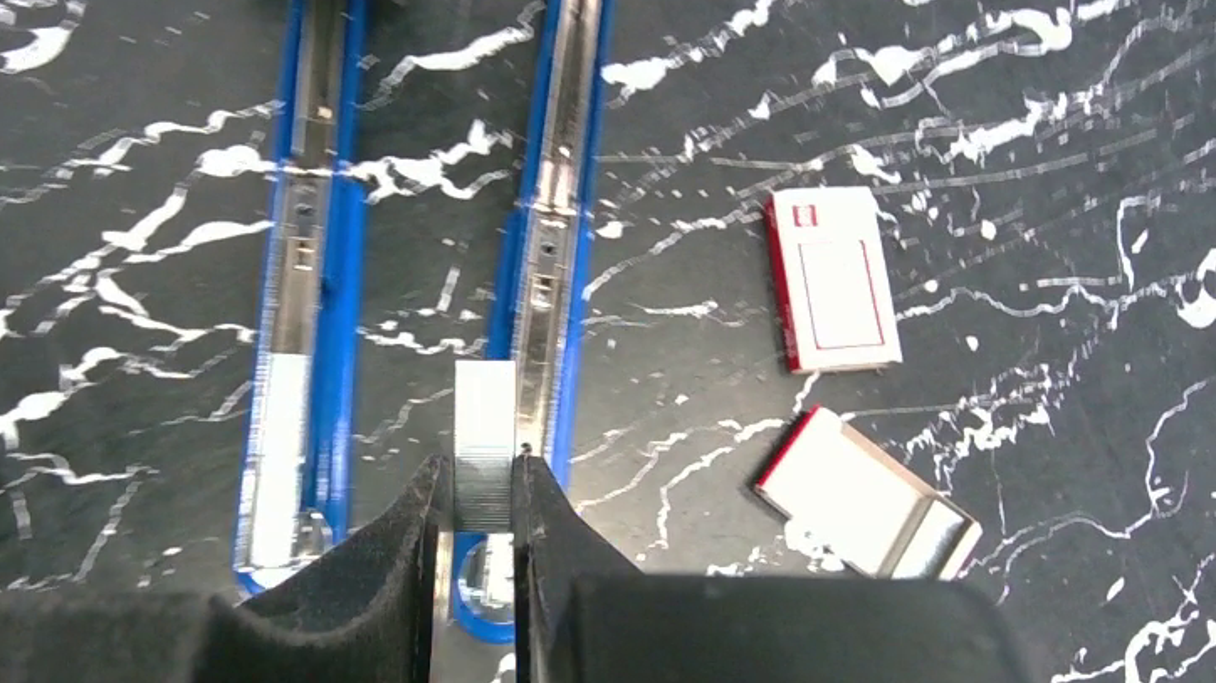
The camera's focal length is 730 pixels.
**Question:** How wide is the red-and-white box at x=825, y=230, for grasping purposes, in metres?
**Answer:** 0.042 m

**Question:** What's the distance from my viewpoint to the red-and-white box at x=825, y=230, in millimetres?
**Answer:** 273 mm

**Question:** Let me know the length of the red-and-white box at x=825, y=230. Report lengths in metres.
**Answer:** 0.070 m

